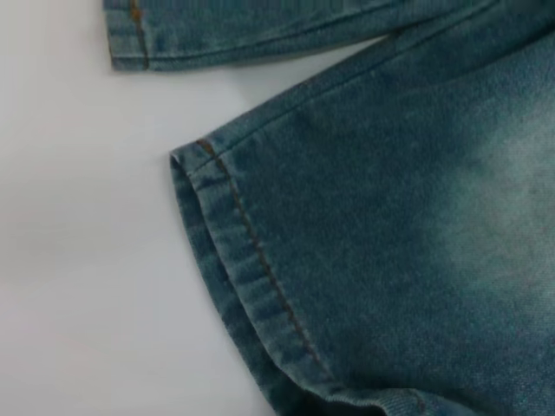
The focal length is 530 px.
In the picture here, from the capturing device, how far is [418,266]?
0.770 feet

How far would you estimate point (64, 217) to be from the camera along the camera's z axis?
251 mm

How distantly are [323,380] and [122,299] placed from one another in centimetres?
9.9

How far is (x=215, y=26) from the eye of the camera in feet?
0.817

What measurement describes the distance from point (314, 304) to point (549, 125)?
0.422ft

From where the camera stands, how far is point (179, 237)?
24.6 cm

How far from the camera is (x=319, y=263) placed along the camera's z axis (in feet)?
0.785

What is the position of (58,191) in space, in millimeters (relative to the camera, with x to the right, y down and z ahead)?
(-101, -9, 253)

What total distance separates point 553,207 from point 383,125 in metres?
0.082

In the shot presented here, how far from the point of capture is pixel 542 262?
23.2 centimetres

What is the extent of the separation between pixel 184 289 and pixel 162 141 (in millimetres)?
70

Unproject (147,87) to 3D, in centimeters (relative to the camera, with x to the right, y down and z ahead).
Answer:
(-5.9, -5.9, 25.4)

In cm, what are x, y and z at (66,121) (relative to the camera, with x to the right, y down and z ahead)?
(-9.9, -4.3, 25.6)

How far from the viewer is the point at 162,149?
251 mm

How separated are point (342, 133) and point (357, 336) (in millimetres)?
92

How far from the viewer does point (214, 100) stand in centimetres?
25.2

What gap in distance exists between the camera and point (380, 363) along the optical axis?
0.233 m

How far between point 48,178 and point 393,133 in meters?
0.164
